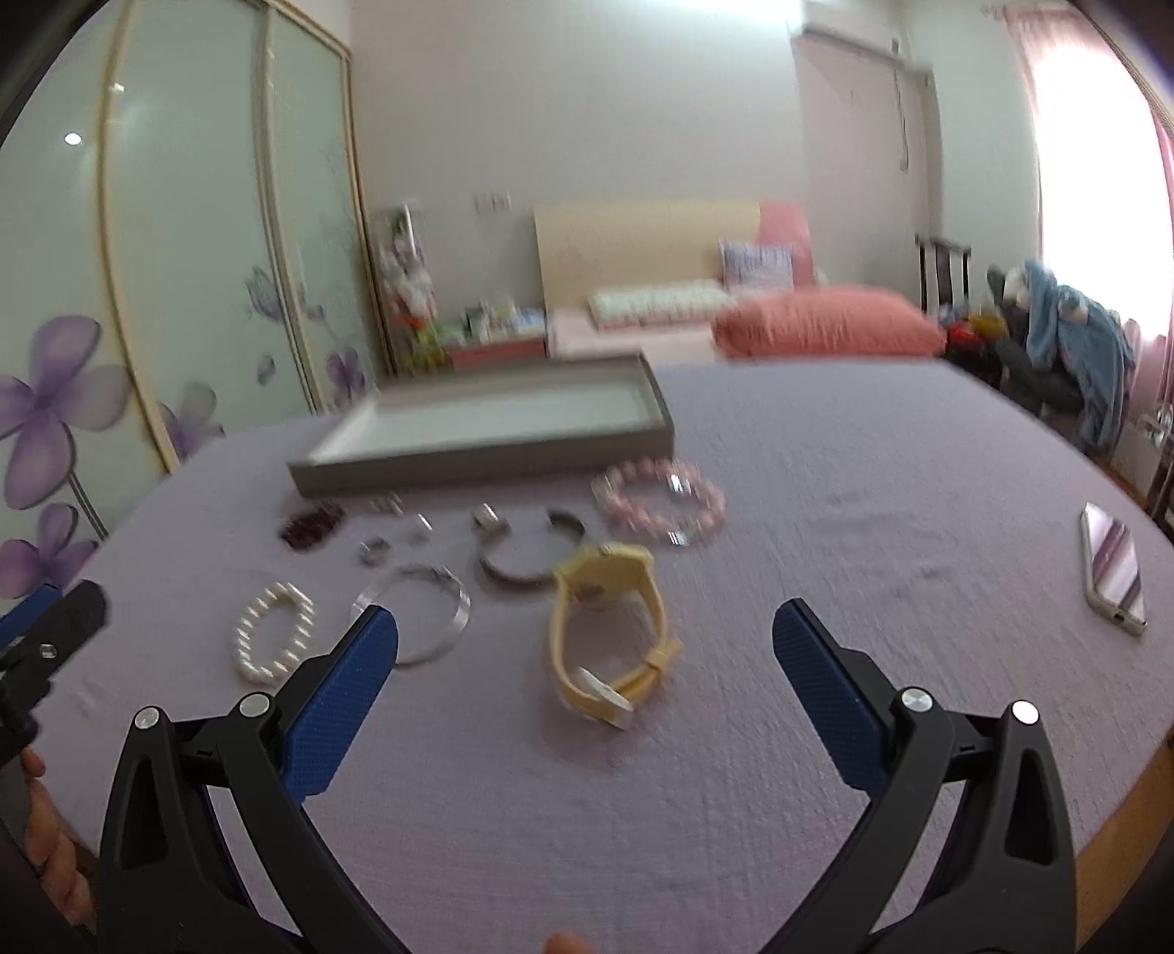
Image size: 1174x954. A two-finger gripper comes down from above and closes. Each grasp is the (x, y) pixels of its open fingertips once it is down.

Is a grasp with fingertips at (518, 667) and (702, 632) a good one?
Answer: Yes

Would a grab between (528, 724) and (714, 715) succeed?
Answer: No

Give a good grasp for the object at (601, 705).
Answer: [[531, 657], [699, 642]]

